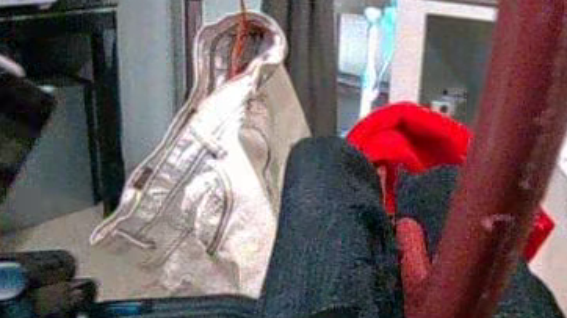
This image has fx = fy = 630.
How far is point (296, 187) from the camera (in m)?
0.08
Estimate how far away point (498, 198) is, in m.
0.06
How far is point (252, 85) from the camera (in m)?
0.63
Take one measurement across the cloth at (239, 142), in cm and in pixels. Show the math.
Physical size ≈ 28.4 cm
Edges: (163, 286), (283, 62)
Size in the image = √((283 - 163)² + (286 - 62)²) = 254 px
